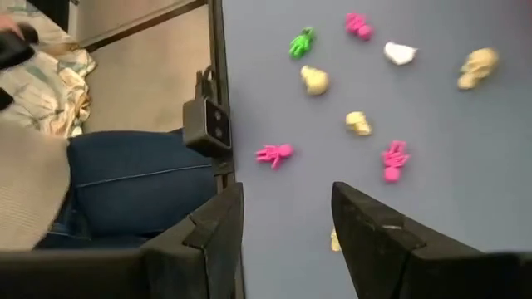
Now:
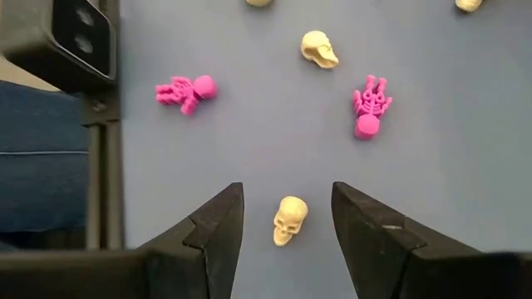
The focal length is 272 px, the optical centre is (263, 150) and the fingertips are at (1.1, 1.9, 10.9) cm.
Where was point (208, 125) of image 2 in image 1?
[288, 177]
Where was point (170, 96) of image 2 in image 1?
[265, 158]
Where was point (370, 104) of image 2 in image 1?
[392, 160]
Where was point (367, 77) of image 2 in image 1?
[392, 141]
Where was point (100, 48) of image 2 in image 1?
[224, 131]
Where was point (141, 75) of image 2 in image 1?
[245, 143]
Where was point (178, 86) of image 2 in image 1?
[269, 151]
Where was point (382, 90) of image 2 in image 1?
[401, 150]
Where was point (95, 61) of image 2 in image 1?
[223, 139]
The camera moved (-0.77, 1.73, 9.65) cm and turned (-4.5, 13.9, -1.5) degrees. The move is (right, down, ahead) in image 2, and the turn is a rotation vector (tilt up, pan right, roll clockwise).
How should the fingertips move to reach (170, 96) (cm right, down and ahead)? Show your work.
Same point in image 1: (265, 158)
Lens distortion: small
Without the rotation = (265, 158) rotated by (4.5, -13.9, 1.5) degrees = (198, 136)
Shift in y = 136 - 96 = 40 px
Pixels from centre = 136 - 150 = -14 px
Depth = (focal length × move down - pixels from centre × move ahead) / shift = (272 × 1.73 - (-14) × 9.65) / 40 = (470.56 - (-135.1)) / 40 = 605.66 / 40 = 15.1 cm
Right of the camera = (x - centre x) × depth / focal length = (170 - 263) × 15.1 / 272 = -5.2 cm
Down from the camera = (y - centre y) × depth / focal length = (96 - 150) × 15.1 / 272 = -3.0 cm
From the fingertips = (right, down, depth) - fingertips = (-5.2, -3.0, 15.1) - (1.1, 1.9, 10.9) = (-6.3, -4.9, 4.2) cm
Between the fingers? no
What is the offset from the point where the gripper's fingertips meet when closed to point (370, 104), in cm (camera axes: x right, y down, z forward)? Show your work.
Same point in image 1: (392, 160)
Lens distortion: small
Without the rotation = (392, 160) rotated by (4.5, -13.9, 1.5) degrees = (318, 141)
Shift in x = 318 - 370 = -52 px
Pixels from centre = 318 - 263 = 55 px
Depth = (focal length × move right - pixels from centre × move ahead) / shift = (272 × (-0.77) - 55 × 9.65) / (-52) = (-209.44 - 530.75) / (-52) = -740.19 / (-52) = 14.2 cm
Right of the camera = (x - centre x) × depth / focal length = (370 - 263) × 14.2 / 272 = 5.6 cm
Down from the camera = (y - centre y) × depth / focal length = (104 - 150) × 14.2 / 272 = -2.4 cm
From the fingertips = (right, down, depth) - fingertips = (5.6, -2.4, 14.2) - (1.1, 1.9, 10.9) = (4.5, -4.3, 3.3) cm
Between the fingers? no
